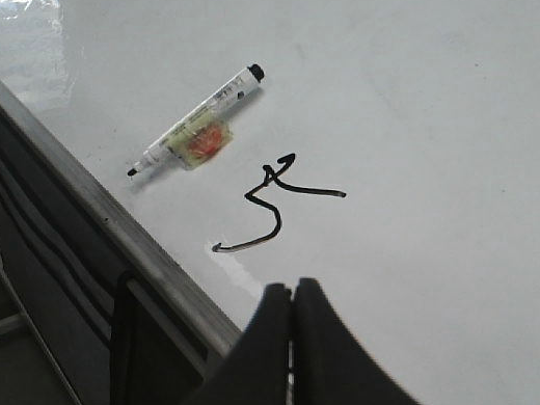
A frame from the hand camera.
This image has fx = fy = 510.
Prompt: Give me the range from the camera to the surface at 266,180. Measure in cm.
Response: 36.9 cm

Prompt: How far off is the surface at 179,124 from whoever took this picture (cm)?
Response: 40.0 cm

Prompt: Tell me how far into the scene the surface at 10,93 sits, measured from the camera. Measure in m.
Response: 0.552 m

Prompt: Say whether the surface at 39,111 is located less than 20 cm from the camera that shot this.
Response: no

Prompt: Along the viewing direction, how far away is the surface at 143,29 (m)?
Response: 0.502 m

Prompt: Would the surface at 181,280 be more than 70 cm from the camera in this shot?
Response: no

